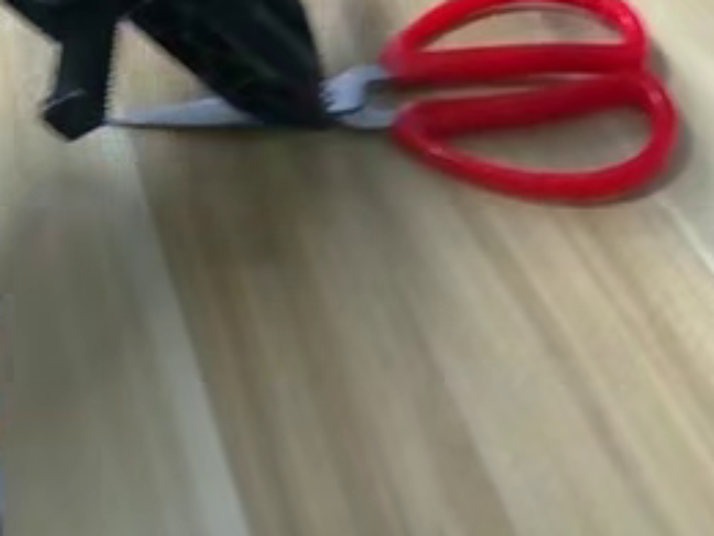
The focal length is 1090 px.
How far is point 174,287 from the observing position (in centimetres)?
29.1

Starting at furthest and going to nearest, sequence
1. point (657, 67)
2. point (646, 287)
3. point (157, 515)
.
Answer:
point (657, 67)
point (646, 287)
point (157, 515)

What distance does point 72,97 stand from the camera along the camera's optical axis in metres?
0.269

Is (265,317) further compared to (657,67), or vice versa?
(657,67)

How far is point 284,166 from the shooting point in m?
0.316

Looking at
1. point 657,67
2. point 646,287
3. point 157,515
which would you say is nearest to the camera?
point 157,515

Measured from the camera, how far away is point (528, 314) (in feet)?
0.940

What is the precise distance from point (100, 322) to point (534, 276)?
116 mm

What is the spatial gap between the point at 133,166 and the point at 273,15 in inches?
2.52

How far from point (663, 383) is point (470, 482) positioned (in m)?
0.055

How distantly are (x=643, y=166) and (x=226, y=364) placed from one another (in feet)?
0.423

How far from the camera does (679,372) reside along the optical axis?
0.277 meters

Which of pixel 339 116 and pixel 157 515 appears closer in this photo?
pixel 157 515

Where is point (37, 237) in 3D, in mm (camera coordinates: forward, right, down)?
(301, -91, -9)

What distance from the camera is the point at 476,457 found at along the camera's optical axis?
0.263 metres

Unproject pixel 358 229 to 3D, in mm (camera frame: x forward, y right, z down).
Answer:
(303, 0, -11)

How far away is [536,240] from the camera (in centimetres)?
30.1

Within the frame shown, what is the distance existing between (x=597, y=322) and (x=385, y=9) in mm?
133

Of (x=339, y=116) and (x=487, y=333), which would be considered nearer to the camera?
(x=487, y=333)

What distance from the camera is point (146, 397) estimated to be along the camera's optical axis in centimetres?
27.1

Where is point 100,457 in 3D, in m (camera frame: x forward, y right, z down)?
(0.261, -0.062, 0.046)

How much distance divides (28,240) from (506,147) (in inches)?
5.55

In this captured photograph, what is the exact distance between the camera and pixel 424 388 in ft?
0.897
